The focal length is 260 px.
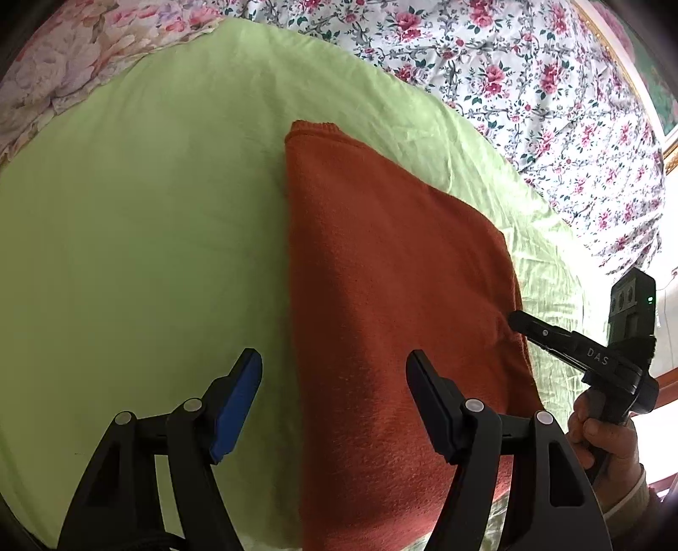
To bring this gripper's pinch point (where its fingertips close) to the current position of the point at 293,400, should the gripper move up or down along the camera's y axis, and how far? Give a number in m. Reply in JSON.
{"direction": "down", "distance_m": 0.035}

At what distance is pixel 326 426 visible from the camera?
11.5 cm

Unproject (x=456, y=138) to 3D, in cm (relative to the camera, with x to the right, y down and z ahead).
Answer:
(17.0, -20.5, 29.4)

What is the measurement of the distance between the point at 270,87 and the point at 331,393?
0.288 meters

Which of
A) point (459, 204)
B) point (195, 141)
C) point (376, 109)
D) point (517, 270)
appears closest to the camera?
point (195, 141)

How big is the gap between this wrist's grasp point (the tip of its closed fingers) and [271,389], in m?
0.049

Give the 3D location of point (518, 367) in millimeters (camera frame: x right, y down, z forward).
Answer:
(157, 70, 176)

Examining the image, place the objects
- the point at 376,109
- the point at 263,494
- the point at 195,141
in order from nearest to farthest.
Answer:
the point at 263,494
the point at 195,141
the point at 376,109

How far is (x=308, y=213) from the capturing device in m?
0.152

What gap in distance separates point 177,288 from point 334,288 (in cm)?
9.8

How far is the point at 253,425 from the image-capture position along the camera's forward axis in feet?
0.437

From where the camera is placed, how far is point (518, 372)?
0.573 ft

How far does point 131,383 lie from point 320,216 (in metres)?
0.153

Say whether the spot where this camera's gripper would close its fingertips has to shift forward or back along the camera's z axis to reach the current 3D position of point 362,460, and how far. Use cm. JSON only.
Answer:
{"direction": "back", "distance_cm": 2.5}

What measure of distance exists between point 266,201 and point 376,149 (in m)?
0.135

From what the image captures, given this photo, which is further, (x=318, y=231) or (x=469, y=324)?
(x=469, y=324)

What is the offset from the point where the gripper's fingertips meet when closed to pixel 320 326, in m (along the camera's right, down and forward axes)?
(-0.007, -0.014, 0.002)

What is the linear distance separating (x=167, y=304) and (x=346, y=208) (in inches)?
5.05

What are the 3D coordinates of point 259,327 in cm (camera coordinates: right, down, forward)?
(-4.6, 2.6, 15.7)

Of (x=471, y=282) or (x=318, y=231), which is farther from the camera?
(x=471, y=282)

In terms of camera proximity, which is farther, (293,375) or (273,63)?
(273,63)

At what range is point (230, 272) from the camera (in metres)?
0.161

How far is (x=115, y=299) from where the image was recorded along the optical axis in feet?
0.400

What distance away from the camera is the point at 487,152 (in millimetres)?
313

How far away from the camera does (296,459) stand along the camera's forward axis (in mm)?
134

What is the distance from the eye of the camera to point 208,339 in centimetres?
14.1

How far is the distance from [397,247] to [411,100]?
9.86 inches
